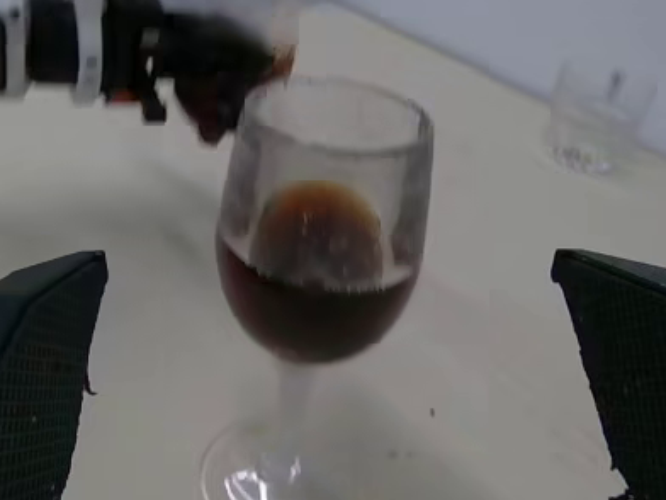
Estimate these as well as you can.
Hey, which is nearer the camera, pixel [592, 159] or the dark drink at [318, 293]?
dark drink at [318, 293]
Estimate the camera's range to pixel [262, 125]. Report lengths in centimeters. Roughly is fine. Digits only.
20
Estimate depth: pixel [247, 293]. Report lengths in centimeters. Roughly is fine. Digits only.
21
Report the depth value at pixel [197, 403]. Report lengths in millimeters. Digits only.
327
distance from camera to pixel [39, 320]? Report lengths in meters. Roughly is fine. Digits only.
0.07
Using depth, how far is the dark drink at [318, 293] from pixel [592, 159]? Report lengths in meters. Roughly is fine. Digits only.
0.48
